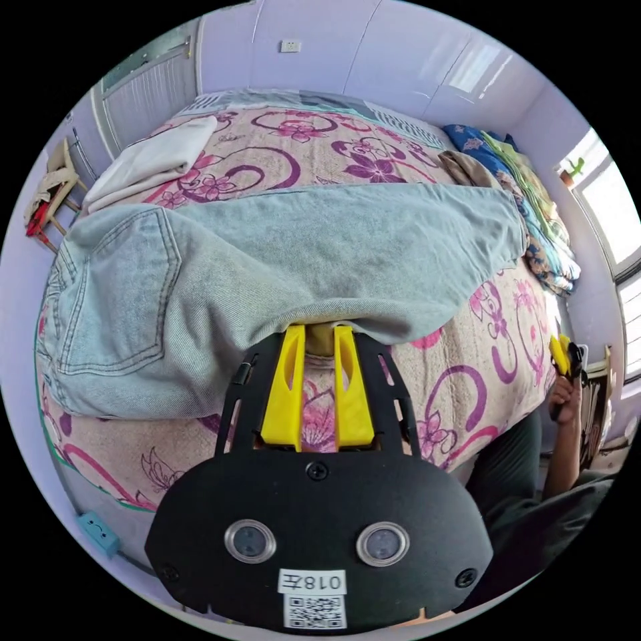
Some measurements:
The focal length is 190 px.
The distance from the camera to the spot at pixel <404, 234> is 26.2 cm.
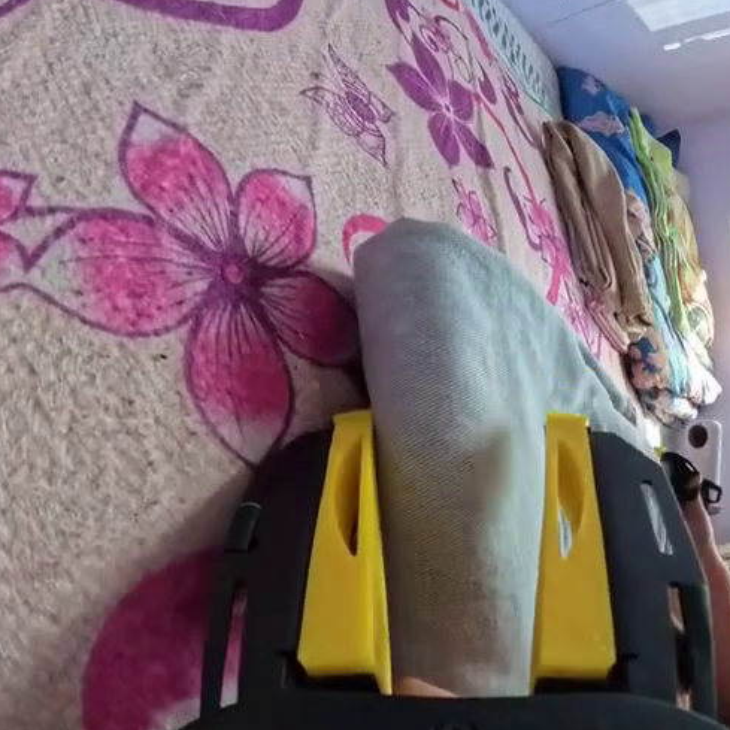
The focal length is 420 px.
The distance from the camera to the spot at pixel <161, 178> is 13.7 cm.
